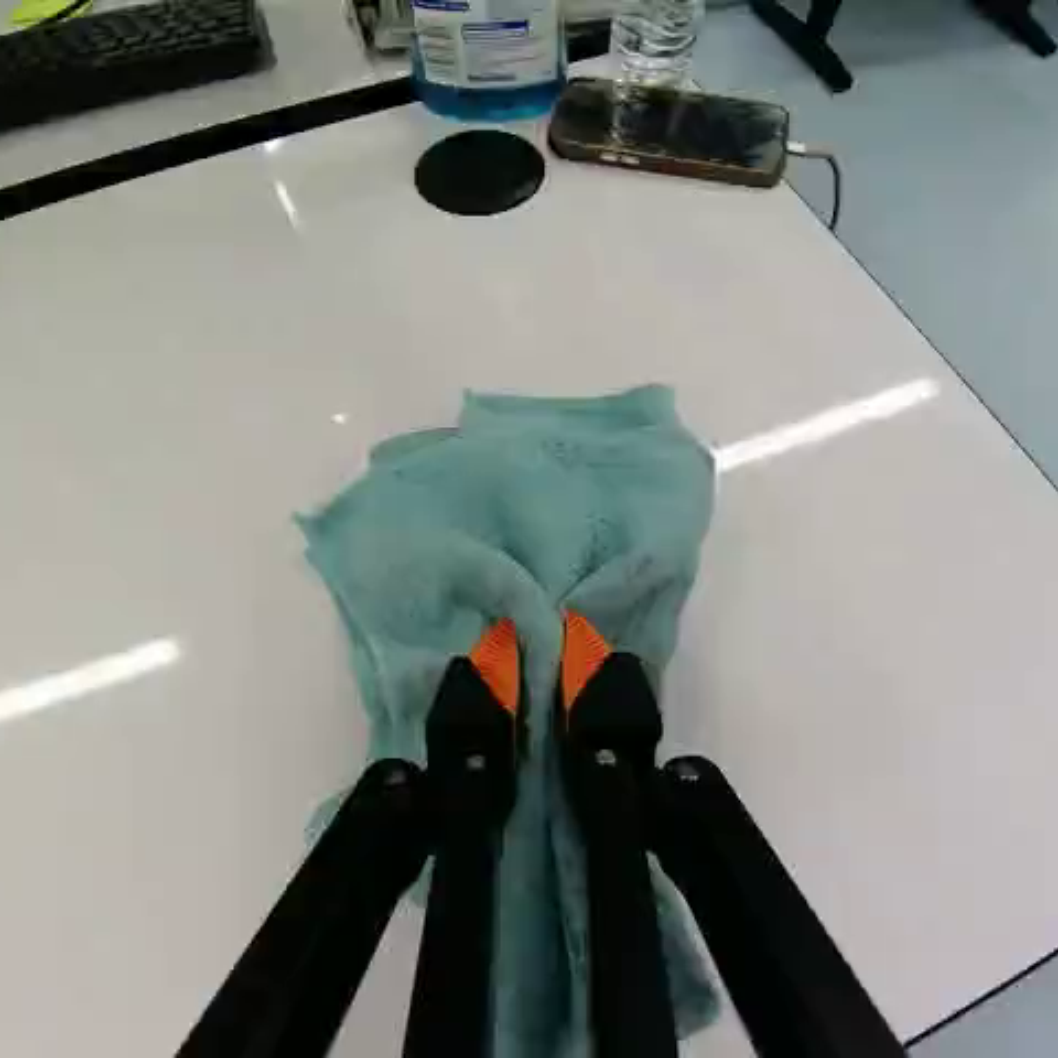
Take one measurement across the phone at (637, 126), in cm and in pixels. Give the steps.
Physical span ≈ 16.1 cm
Opposite edges: (553, 114), (785, 148)
Span in the image = √((785 − 553)² + (148 − 114)²) = 234 px
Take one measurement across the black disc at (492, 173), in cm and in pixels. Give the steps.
Physical span ≈ 8.8 cm
Opposite edges: (415, 173), (543, 173)
Span in the image = 543 − 415 = 128 px
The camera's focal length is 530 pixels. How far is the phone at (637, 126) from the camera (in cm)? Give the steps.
Distance from the camera = focal length × physical span ÷ span in the image = 530 × 16.1 ÷ 234 = 36.5 cm
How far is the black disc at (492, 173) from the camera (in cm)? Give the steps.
Distance from the camera = focal length × physical span ÷ span in the image = 530 × 8.8 ÷ 128 = 36.4 cm
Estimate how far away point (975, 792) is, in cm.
21.1
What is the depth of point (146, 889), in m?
0.20
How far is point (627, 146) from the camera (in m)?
0.35
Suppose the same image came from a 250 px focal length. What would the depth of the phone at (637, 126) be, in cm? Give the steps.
Distance from the camera = focal length × physical span ÷ span in the image = 250 × 16.1 ÷ 234 = 17.2 cm
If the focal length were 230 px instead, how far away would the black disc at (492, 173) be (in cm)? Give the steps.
Distance from the camera = focal length × physical span ÷ span in the image = 230 × 8.8 ÷ 128 = 15.8 cm
